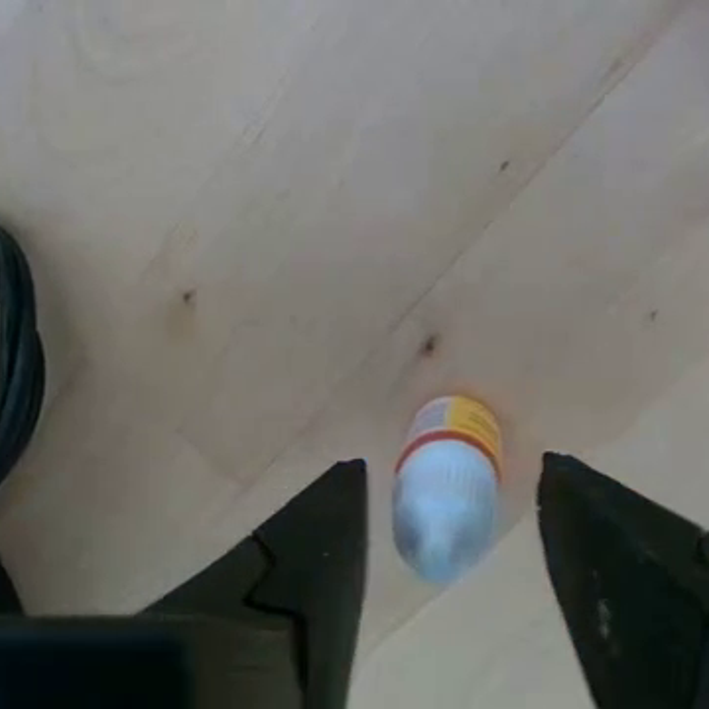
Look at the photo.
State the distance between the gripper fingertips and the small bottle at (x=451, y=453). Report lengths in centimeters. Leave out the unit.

0.9

